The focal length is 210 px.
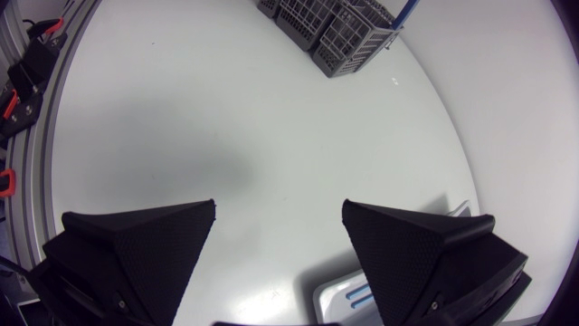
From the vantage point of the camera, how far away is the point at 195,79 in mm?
226

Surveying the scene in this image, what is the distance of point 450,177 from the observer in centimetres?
35.9

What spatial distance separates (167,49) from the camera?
0.228m

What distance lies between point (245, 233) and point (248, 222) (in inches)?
0.44

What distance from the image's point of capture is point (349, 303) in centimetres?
18.6

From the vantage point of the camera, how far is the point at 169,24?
0.244 metres

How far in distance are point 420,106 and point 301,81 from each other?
1.074 ft

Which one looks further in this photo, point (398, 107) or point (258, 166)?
point (398, 107)

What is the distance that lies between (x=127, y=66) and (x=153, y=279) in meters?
0.267

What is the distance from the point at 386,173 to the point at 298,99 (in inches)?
6.67

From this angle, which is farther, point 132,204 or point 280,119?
point 280,119

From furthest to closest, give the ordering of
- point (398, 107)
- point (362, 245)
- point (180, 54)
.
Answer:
point (398, 107) > point (180, 54) > point (362, 245)

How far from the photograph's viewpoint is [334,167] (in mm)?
248

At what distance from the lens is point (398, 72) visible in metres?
0.422

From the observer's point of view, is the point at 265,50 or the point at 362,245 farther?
the point at 265,50

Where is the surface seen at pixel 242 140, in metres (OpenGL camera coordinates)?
(-0.041, 0.013, -0.219)

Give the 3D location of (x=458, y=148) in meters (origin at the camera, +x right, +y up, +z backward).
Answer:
(0.511, 0.011, -0.431)

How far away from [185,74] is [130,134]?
10.0 cm

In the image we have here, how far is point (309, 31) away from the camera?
0.933 ft

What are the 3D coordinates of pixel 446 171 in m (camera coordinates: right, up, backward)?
(0.379, -0.044, -0.359)

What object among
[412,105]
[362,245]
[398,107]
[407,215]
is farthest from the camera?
[412,105]

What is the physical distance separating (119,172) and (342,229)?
0.822 feet

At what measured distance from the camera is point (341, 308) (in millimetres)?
181
